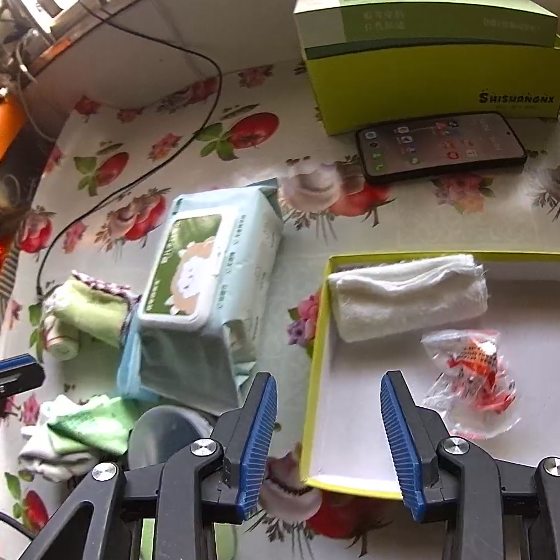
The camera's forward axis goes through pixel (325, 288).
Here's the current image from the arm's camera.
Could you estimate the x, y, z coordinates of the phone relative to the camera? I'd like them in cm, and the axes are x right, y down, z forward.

(10.9, -14.1, 28.9)

